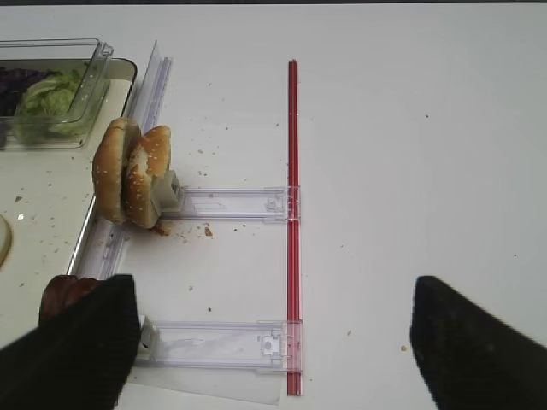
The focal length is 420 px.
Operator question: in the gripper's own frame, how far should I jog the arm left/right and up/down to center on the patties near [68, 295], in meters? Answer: left by 0.14, down by 0.09
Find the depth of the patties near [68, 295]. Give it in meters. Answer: 0.28
